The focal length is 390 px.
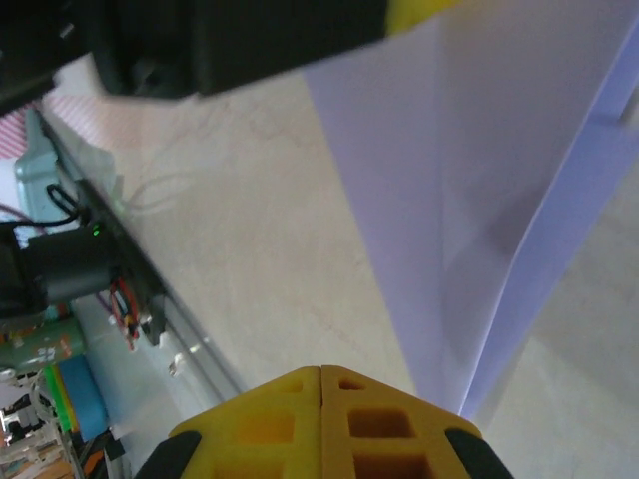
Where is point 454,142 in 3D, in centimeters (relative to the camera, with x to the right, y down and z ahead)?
(3.5, -2.5, 9.8)

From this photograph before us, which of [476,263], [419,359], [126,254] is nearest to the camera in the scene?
[476,263]

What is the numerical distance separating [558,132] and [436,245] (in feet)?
0.13

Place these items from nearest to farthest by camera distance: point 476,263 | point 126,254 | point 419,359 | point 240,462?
point 240,462 < point 476,263 < point 419,359 < point 126,254

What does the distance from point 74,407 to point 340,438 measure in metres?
0.79

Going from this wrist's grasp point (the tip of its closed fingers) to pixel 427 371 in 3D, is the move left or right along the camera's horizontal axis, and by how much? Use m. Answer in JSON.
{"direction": "right", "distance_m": 0.034}

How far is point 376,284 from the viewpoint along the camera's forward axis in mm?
131

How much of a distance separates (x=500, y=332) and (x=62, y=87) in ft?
1.47

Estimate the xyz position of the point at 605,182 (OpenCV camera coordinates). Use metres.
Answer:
(0.057, -0.012, 0.077)

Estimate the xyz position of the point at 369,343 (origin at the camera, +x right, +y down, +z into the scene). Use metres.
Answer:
(0.020, 0.037, 0.140)

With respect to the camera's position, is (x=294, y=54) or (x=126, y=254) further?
(x=126, y=254)

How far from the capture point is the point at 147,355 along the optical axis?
38.2 cm

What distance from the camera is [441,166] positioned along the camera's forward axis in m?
0.10

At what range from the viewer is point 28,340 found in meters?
0.62

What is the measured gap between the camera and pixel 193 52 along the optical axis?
0.07 meters

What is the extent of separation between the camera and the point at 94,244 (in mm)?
334

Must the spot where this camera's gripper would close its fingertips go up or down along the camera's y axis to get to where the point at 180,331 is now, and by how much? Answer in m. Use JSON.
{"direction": "down", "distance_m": 0.033}

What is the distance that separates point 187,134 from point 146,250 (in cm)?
13.9

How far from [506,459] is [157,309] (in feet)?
0.88

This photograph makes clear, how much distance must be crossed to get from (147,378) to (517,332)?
402 millimetres

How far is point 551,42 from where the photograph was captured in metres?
0.08

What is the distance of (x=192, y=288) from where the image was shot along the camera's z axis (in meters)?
0.26

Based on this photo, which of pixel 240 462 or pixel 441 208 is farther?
pixel 441 208

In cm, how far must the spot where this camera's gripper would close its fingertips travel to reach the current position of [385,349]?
4.8

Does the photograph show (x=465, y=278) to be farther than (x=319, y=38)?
Yes

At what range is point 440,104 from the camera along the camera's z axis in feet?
0.32

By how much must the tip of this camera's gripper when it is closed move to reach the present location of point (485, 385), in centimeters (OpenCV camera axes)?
(4.6, 0.5, 1.6)
